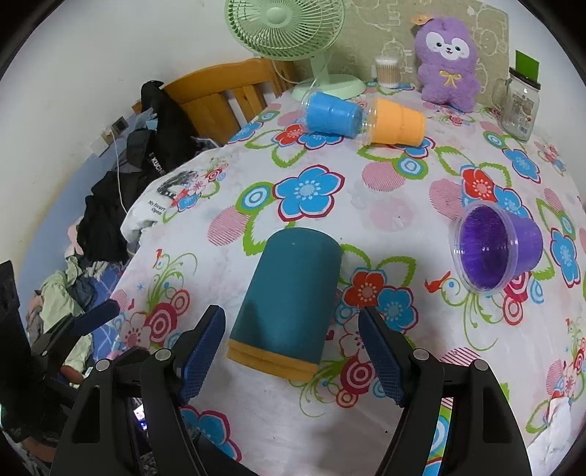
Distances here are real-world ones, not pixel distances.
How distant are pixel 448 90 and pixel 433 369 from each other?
1.587 feet

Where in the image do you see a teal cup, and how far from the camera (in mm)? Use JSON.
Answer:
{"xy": [293, 293], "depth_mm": 143}

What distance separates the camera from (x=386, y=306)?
0.174 m

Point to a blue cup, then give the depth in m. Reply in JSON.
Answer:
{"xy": [329, 113], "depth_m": 0.274}

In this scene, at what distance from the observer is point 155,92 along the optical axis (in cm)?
59.5

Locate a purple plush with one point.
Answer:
(448, 62)

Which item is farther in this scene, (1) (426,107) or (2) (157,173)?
(2) (157,173)

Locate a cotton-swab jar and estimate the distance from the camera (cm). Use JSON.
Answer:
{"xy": [388, 71], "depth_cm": 35.4}

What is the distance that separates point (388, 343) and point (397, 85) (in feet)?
1.840

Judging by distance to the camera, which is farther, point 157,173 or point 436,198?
point 157,173

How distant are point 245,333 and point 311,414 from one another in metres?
0.088

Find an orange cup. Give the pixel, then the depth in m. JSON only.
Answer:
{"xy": [397, 122], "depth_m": 0.227}

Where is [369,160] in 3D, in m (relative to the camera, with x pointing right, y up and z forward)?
(0.102, 0.117, 0.267)

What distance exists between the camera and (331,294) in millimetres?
158

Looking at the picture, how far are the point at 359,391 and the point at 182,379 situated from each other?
0.137m

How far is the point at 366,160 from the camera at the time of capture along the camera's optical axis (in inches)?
10.55

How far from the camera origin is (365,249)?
20.6 cm

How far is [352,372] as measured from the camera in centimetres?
15.3

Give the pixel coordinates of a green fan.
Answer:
(286,26)

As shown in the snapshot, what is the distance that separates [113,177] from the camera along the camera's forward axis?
783 mm

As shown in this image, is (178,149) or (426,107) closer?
(426,107)

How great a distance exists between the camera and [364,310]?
109 millimetres

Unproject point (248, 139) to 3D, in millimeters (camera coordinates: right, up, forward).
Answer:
(-79, 207, 379)
